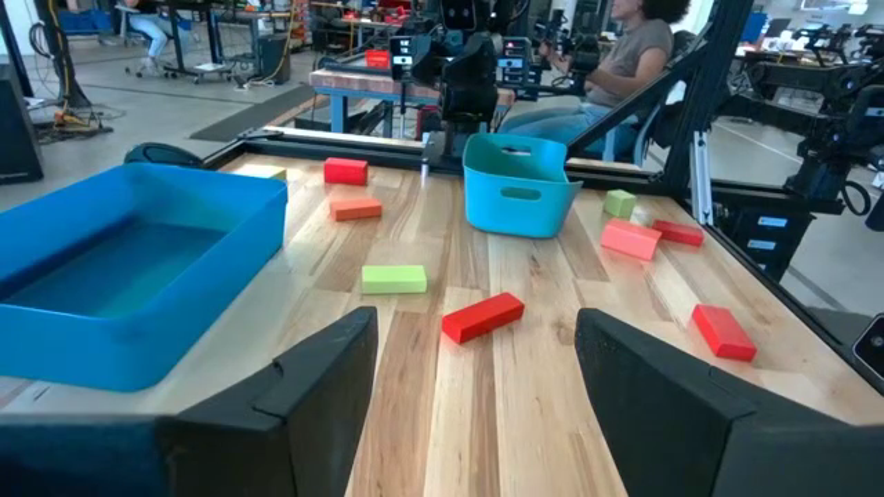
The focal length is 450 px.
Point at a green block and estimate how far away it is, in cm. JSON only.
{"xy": [384, 278], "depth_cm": 42.6}
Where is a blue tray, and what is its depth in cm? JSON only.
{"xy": [136, 249], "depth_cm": 45.1}
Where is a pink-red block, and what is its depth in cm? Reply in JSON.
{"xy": [489, 315], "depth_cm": 38.5}
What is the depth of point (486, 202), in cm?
53.8
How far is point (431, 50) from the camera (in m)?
0.598
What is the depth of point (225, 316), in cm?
37.3
